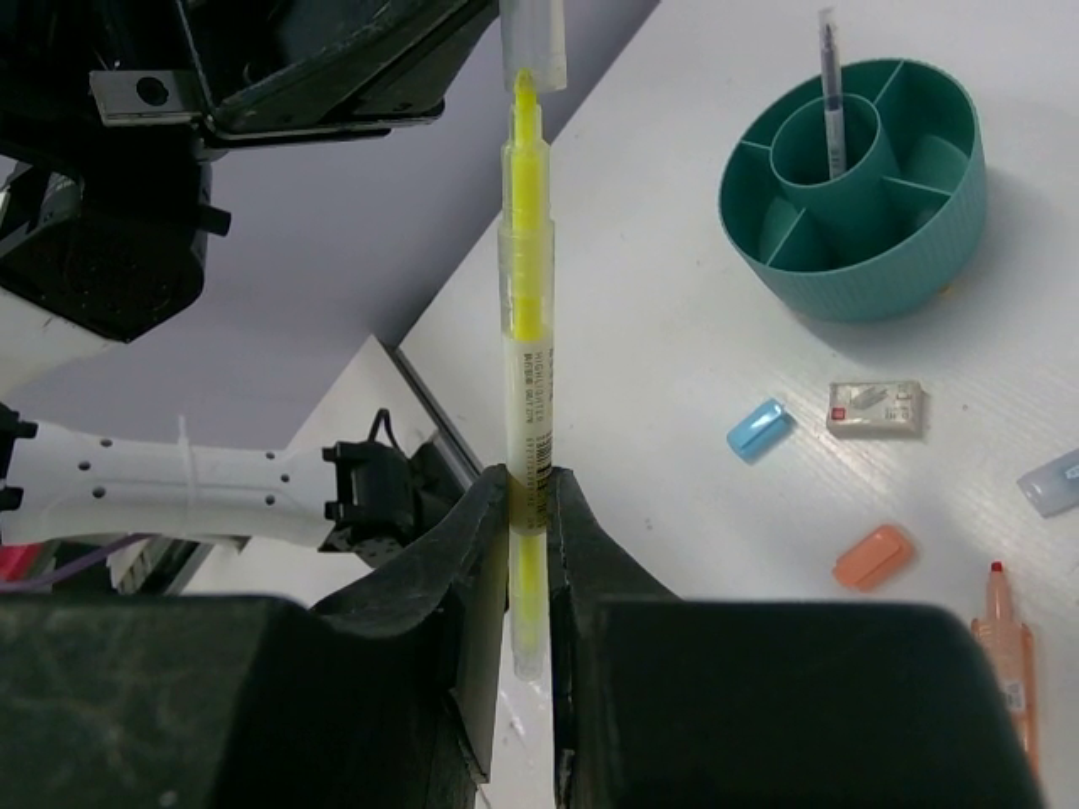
Question: Determine the length of the orange eraser located at 874,560. Use cm.
Answer: Along its longest axis, the orange eraser located at 874,560 measures 4.6 cm.

Question: From the blue eraser located at 766,425, how far is the organizer located at 860,245? Use cm.
Answer: The organizer located at 860,245 lies at a distance from the blue eraser located at 766,425 of about 13.1 cm.

Question: Identify whichever of the blue eraser located at 766,425 and the orange eraser located at 874,560 lies farther from the camera.
Answer: For the blue eraser located at 766,425 versus the orange eraser located at 874,560, the deeper object is the blue eraser.

